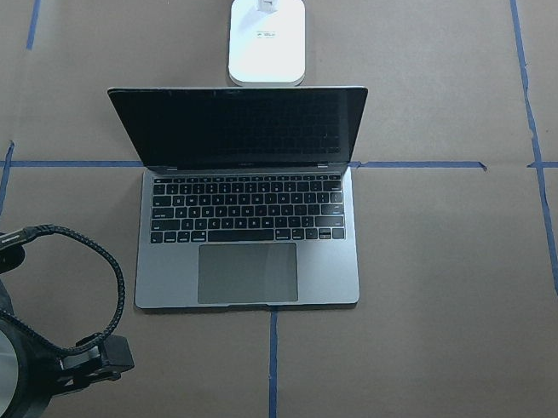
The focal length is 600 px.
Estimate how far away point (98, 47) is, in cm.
97.3
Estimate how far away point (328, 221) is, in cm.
85.7
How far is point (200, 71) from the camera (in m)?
0.954
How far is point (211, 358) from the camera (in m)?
0.795
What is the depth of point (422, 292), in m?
0.827
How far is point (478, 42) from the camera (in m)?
0.977
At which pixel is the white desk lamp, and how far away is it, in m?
(267, 28), 0.961 m
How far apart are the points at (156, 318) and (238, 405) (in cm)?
16.4
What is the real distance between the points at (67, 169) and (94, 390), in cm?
32.9
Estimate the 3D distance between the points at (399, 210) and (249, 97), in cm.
29.3
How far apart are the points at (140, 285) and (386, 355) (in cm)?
34.6
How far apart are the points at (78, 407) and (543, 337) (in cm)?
62.3
